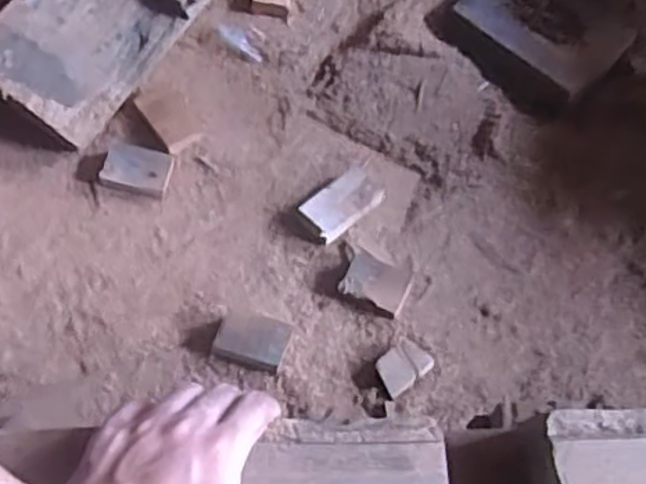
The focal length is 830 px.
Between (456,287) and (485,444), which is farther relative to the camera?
(456,287)

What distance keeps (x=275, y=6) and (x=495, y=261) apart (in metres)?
0.410

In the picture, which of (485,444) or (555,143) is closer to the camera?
(485,444)

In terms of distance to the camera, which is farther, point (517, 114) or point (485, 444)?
point (517, 114)

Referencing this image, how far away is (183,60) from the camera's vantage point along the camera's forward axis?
1.007 metres

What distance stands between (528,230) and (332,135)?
0.253m

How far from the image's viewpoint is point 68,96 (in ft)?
2.913

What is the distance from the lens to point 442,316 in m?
0.878

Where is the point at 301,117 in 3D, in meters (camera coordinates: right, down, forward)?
(-0.026, -0.150, 0.992)

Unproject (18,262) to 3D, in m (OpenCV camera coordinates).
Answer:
(-0.327, 0.022, 0.900)

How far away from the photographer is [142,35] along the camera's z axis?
0.967m

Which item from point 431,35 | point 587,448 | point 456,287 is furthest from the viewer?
point 431,35

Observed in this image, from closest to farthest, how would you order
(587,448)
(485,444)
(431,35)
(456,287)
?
(587,448)
(485,444)
(456,287)
(431,35)

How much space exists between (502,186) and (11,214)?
1.814ft

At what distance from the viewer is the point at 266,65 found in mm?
1014

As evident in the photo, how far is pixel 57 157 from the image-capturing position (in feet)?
3.134

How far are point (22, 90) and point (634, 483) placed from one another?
0.714m

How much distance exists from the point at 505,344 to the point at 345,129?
0.313m

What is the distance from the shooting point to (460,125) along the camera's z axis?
0.962 m

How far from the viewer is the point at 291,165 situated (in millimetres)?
943

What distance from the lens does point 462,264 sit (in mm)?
903

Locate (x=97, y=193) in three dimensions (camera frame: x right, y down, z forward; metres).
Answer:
(-0.252, -0.055, 0.932)

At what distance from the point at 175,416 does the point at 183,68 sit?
68.9 cm
